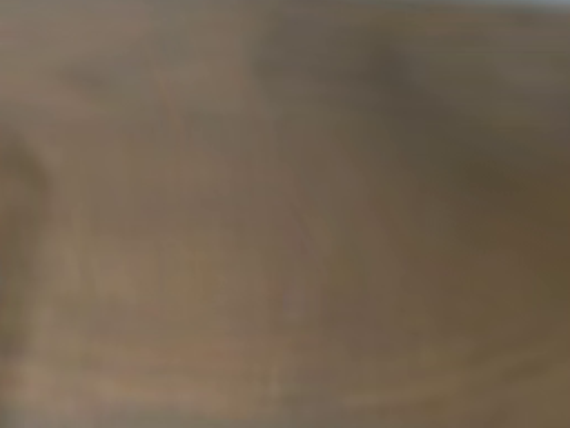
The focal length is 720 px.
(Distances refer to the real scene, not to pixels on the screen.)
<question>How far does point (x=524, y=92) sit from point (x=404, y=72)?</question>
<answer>96 millimeters</answer>
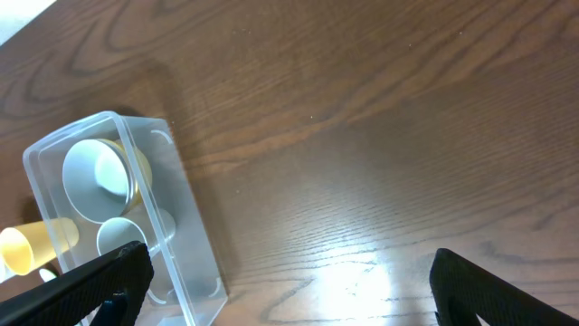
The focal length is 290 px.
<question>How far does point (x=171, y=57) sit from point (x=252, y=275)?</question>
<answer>333 millimeters</answer>
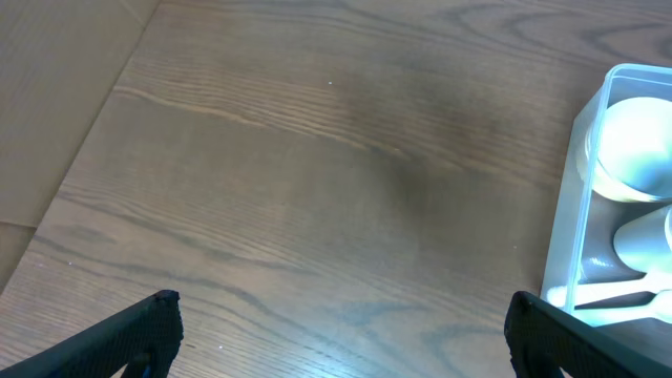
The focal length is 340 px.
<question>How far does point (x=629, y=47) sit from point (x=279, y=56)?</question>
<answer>512 millimeters</answer>
